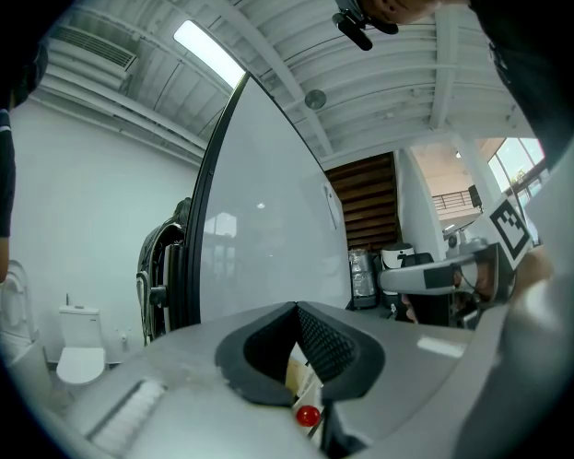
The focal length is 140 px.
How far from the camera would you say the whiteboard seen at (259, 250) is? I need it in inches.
10.3

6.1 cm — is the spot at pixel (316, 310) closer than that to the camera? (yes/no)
No

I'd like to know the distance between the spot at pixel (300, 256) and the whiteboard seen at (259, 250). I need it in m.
0.178

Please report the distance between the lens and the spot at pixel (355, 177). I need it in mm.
2225

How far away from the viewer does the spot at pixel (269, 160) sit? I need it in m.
0.337

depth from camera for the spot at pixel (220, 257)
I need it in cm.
18.5

